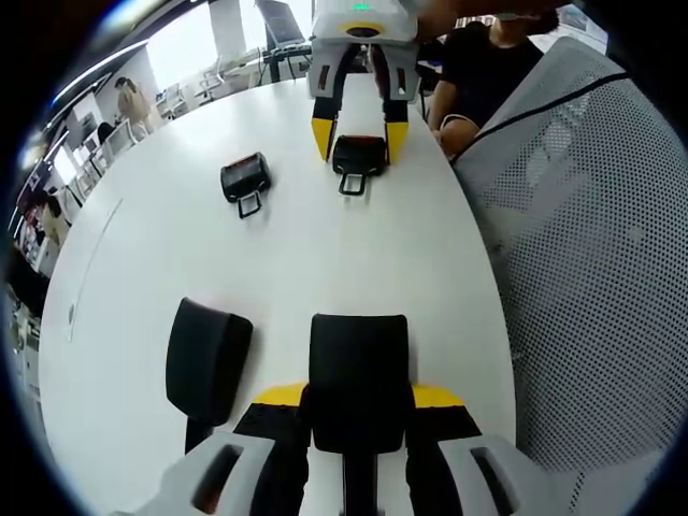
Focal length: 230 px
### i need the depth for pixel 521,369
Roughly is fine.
That's 127 mm.

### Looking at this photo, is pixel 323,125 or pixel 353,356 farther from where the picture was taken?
Probably pixel 323,125.

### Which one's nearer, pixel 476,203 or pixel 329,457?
I'd say pixel 329,457.

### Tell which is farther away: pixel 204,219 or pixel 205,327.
Probably pixel 204,219.

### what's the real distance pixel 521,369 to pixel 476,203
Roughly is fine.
Straight line: 156 mm.

